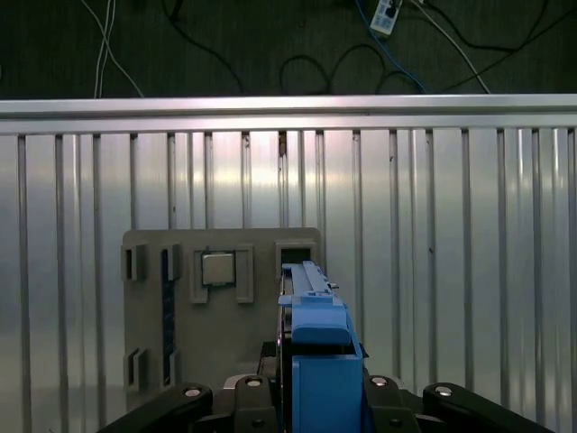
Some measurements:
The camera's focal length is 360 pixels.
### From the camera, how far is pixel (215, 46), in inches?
48.0 in, roughly.

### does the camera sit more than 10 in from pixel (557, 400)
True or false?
True

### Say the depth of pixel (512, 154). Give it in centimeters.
I'd estimate 39.1 cm.

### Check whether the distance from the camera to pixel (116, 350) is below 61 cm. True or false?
True

